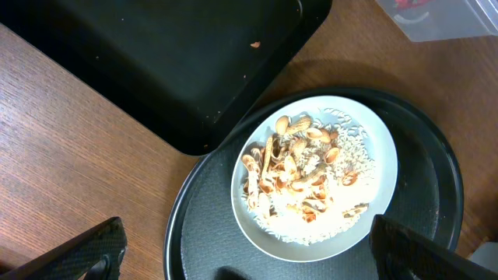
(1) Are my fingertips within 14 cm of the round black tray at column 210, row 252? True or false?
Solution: False
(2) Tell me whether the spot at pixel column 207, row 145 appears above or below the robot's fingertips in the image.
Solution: Above
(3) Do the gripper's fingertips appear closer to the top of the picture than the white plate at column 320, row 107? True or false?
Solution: False
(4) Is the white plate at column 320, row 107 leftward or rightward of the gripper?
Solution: right
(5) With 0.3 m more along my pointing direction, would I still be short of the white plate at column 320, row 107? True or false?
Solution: False
